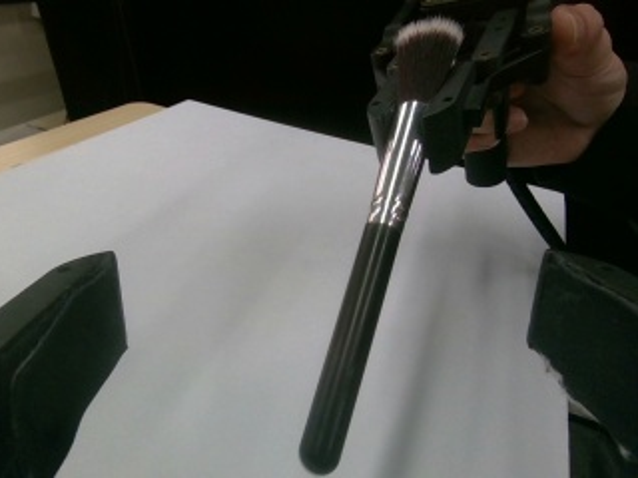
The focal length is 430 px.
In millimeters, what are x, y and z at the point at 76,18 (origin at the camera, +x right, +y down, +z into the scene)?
(-698, -636, 1180)

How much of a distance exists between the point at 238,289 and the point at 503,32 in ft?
0.70

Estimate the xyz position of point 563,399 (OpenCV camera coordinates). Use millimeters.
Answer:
(140, 93, 261)

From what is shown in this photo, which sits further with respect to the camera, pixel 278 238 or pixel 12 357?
pixel 278 238

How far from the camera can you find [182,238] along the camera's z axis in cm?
34.0

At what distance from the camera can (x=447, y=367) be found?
10.53 inches

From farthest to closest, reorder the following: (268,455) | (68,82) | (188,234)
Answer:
(68,82), (188,234), (268,455)

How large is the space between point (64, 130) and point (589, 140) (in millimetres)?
566

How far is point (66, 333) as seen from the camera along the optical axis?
6.9cm

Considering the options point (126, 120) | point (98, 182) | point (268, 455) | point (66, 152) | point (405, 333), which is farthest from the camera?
point (126, 120)

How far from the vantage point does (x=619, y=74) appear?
0.21 meters

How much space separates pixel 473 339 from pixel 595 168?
127 mm

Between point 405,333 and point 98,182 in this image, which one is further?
point 98,182

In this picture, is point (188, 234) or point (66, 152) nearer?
point (188, 234)

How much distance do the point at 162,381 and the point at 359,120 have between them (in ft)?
3.06

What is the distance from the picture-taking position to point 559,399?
260mm

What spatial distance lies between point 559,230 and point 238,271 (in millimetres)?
305

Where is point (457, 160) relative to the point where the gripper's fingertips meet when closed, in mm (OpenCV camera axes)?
(48, -34, 39)

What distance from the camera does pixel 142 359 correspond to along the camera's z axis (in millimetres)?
240

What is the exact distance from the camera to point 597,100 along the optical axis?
0.733 ft

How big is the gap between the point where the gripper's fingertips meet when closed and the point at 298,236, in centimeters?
25.1

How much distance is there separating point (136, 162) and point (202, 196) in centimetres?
10.0

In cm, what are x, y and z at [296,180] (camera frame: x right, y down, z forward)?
(-2.5, -6.1, 44.6)

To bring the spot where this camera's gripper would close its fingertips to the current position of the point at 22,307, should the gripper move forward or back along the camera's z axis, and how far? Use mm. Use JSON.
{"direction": "back", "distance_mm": 49}

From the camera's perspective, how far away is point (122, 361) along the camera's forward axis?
9.28 inches

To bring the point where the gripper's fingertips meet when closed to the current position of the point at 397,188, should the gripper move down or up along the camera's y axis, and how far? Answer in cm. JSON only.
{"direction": "up", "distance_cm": 2.4}

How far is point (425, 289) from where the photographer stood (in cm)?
32.6
